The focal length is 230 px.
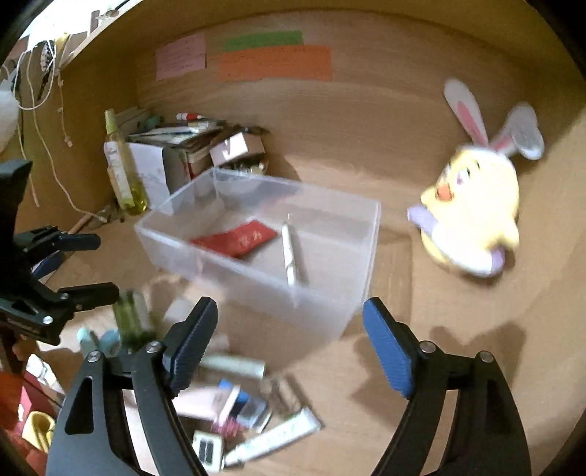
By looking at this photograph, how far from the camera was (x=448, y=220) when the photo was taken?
0.23 m

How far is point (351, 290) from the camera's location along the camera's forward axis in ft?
0.81

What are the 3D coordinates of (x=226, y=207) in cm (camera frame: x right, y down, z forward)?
(-10.7, -6.2, 37.1)

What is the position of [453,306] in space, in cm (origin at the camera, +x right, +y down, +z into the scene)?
(21.4, 8.1, 22.9)

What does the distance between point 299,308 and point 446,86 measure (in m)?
0.37

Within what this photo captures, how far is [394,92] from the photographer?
0.26m

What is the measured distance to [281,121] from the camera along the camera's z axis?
0.36 m

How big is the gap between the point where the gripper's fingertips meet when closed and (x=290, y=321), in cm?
9.9

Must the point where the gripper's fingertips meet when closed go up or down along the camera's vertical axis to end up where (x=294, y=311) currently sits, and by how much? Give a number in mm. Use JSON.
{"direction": "down", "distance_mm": 24}

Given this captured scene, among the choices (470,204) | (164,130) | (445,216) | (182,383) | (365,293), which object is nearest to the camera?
(182,383)

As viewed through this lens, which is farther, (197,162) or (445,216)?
(197,162)

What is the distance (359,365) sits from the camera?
0.619 ft

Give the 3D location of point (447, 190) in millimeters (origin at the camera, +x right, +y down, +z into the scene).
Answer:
(205, -69, 234)

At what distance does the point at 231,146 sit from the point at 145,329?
0.979 feet

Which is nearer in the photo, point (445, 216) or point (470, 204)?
point (470, 204)

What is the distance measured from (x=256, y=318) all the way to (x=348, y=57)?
38.4cm

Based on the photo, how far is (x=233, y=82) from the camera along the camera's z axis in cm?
32.8

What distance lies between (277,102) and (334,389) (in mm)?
414

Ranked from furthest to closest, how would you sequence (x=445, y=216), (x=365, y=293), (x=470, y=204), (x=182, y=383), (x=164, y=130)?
(x=164, y=130) > (x=445, y=216) > (x=470, y=204) > (x=365, y=293) > (x=182, y=383)

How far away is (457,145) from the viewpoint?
0.877ft

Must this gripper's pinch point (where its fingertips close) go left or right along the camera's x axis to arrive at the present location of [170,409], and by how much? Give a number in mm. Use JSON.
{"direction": "left", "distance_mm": 34}

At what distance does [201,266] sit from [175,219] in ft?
0.37

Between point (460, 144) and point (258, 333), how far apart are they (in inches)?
15.83

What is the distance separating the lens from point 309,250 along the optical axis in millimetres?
306

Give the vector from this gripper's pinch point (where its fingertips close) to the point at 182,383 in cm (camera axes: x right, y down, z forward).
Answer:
(-3.8, 1.3, -6.7)

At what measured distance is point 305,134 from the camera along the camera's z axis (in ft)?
1.18

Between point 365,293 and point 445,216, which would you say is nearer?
point 365,293
